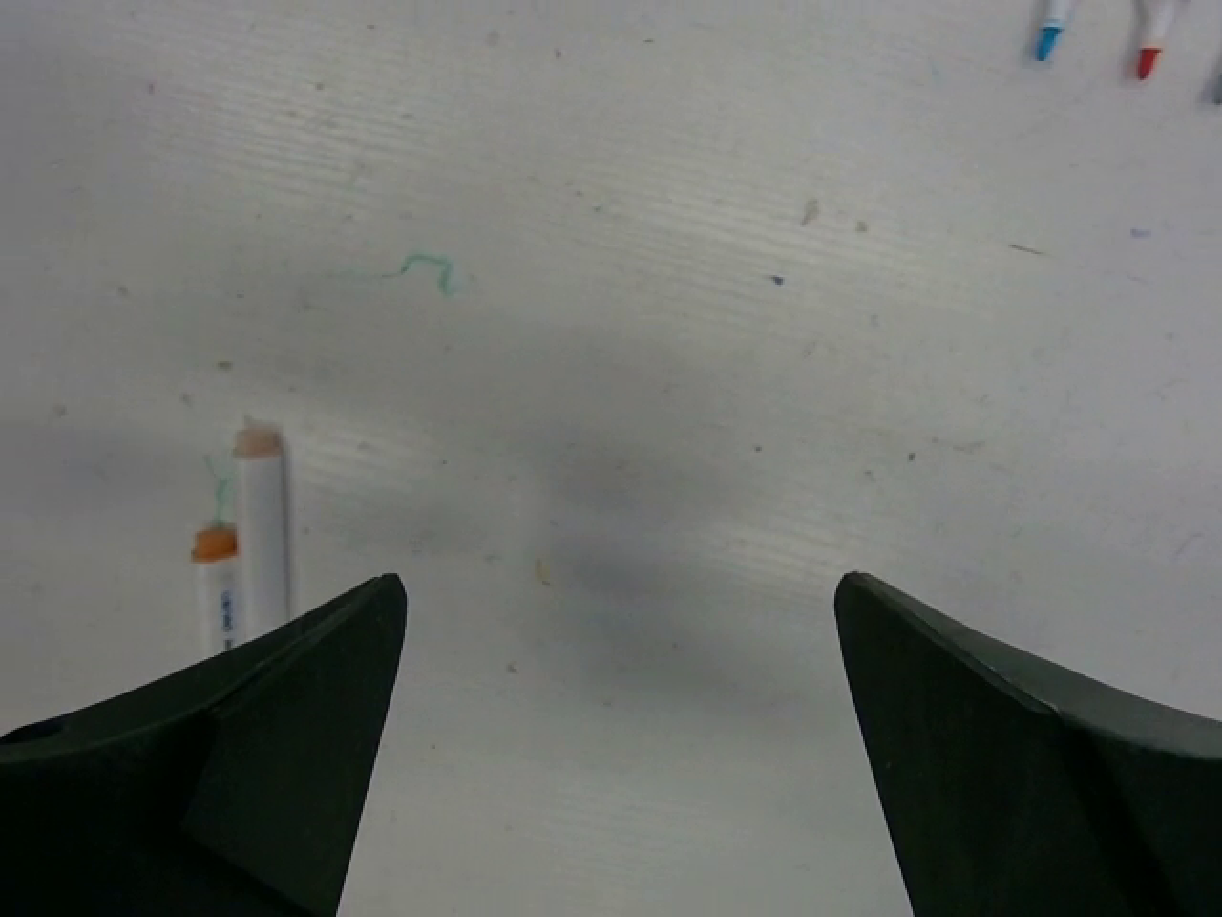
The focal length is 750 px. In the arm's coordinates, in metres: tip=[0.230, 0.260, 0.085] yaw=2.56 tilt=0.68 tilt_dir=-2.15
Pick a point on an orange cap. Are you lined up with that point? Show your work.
Orange cap: at (218, 539)
Spot straight below the gripper: (622, 482)
Offset right in the picture: about -0.120 m
Offset up in the picture: about -0.017 m
Picture right, in the arm's axes = (cos(yaw), sin(yaw)) = (cos(2.56), sin(2.56)) = (-0.836, 0.549)
Picture up, in the arm's axes = (-sin(yaw), cos(yaw)) = (-0.549, -0.836)
Move = offset right * picture right + offset up * picture up = -0.120 * (-0.836, 0.549) + (-0.017) * (-0.549, -0.836) = (0.110, -0.052) m
Goal = tip + move = (0.230, 0.260) + (0.110, -0.052) = (0.340, 0.208) m
Distance to move = sqrt(0.110^2 + (-0.052)^2) = 0.122 m
Lined up (within 0.02 m)? 0.122 >= 0.02, so no
